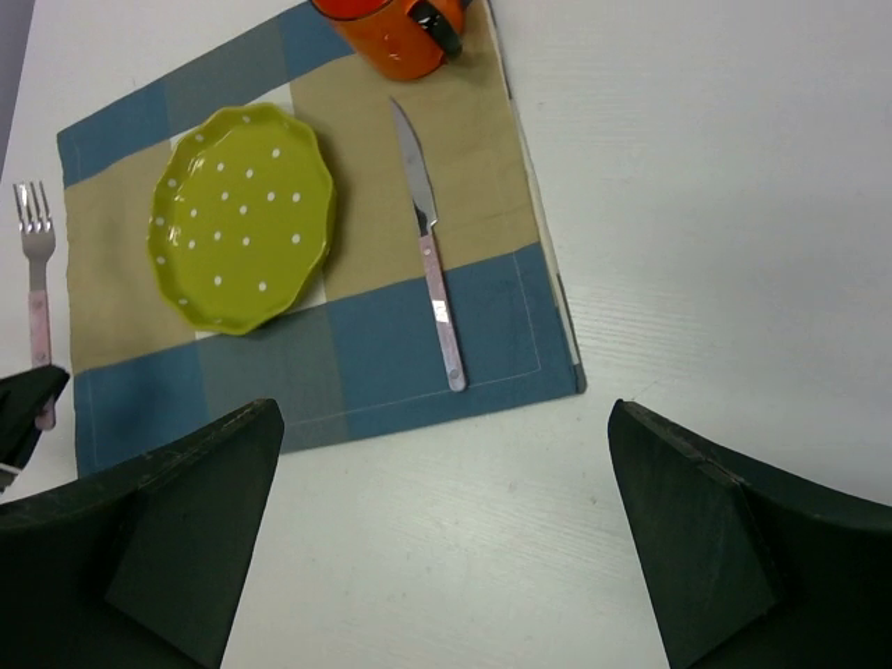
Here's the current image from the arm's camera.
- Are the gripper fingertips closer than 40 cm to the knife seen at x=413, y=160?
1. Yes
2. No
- 1
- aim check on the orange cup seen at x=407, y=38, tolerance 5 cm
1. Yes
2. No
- 1
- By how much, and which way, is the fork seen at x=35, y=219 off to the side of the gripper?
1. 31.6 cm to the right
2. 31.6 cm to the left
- 2
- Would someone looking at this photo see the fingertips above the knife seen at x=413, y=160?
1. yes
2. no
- 2
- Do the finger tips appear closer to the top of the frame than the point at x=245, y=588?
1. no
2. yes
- 2
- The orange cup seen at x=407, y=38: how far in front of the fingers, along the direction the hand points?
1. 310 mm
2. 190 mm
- 1
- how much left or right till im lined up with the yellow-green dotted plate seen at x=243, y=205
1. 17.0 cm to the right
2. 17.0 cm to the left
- 2
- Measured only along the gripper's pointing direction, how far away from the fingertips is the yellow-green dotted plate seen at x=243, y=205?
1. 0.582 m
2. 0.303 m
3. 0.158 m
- 2
